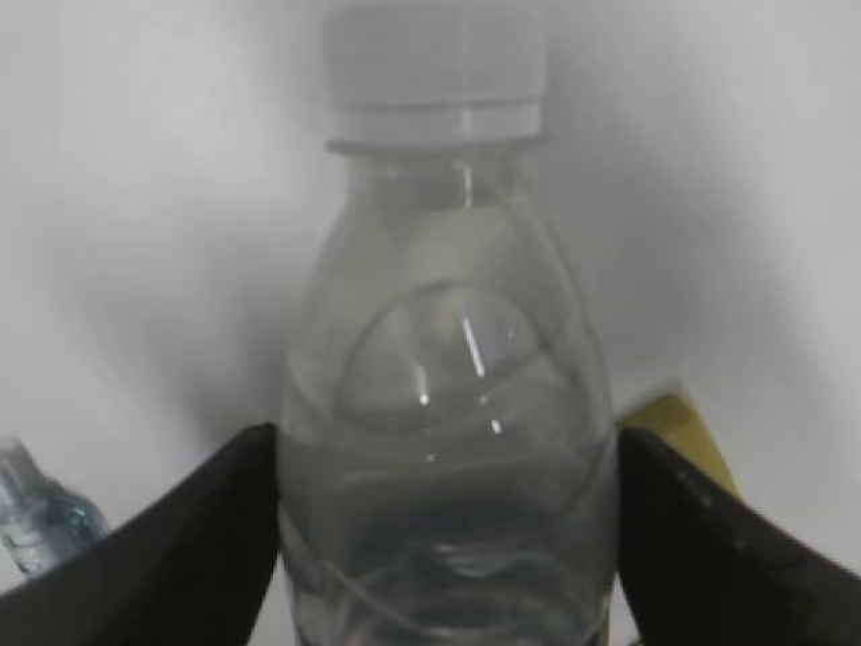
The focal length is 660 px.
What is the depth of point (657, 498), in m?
0.098
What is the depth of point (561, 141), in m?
0.126
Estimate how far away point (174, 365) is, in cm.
13.3
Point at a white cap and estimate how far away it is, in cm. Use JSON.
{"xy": [425, 73], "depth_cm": 11.9}
